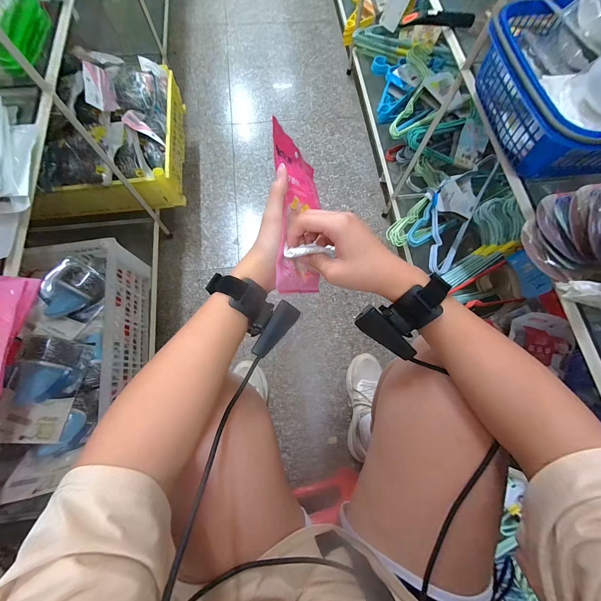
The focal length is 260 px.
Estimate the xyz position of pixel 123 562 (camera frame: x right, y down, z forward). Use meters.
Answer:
(-0.105, 0.155, 0.154)

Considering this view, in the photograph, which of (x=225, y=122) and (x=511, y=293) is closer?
(x=511, y=293)

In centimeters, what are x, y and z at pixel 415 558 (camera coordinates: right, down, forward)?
(13.0, 29.2, 29.4)

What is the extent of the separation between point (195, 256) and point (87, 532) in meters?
0.760

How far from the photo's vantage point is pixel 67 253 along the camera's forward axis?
54.1 centimetres

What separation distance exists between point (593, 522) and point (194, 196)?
105.2cm

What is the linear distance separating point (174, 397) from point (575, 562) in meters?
0.323

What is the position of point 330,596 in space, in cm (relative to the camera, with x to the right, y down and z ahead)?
(3.4, 33.5, 29.4)

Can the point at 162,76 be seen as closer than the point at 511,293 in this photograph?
No

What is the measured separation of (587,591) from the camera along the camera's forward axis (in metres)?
0.177

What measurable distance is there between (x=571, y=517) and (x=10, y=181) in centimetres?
65.1

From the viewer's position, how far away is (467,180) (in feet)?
2.382

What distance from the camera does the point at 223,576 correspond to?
0.264 meters

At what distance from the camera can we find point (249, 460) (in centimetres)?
28.7

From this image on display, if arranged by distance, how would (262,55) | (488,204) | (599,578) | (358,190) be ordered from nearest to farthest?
(599,578) → (488,204) → (358,190) → (262,55)

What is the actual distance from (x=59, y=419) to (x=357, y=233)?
0.545 meters

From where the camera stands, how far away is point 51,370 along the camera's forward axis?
0.448 m

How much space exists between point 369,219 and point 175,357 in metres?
0.830

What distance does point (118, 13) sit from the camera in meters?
1.338

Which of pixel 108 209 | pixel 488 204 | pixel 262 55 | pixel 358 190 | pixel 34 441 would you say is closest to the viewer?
pixel 34 441

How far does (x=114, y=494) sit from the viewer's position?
0.567 feet

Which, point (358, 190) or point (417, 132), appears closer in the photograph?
point (417, 132)

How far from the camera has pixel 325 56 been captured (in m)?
1.146
